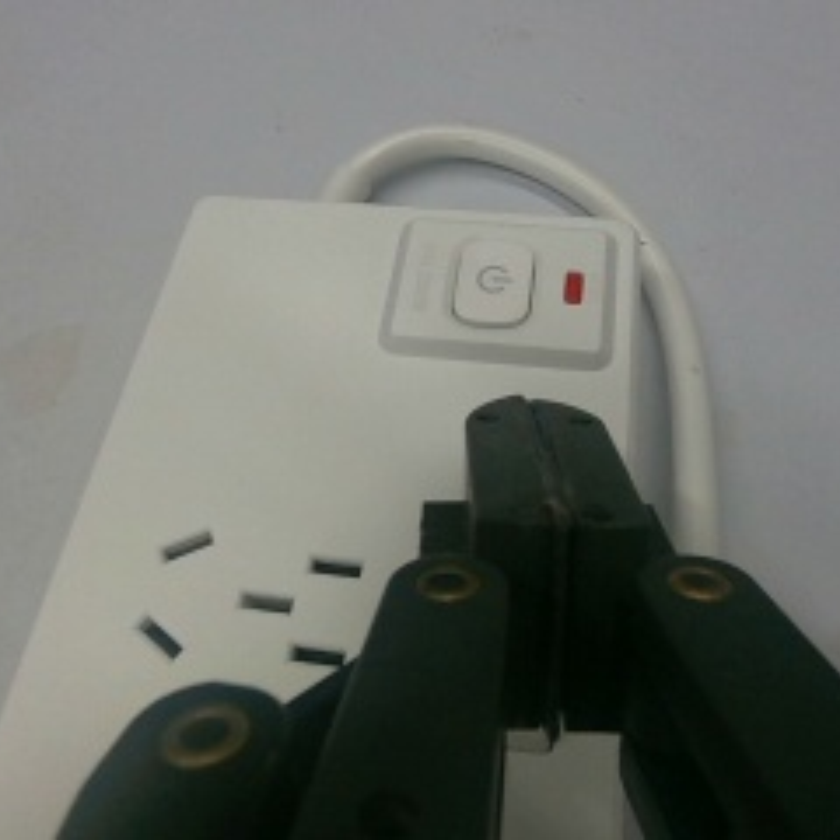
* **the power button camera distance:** 0.13 metres.
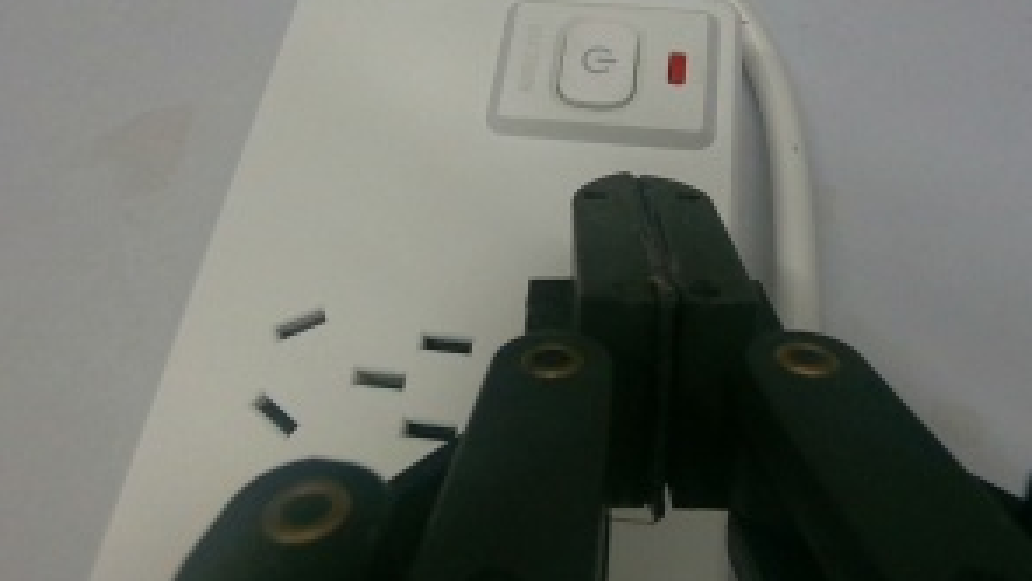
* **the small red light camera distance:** 0.13 metres.
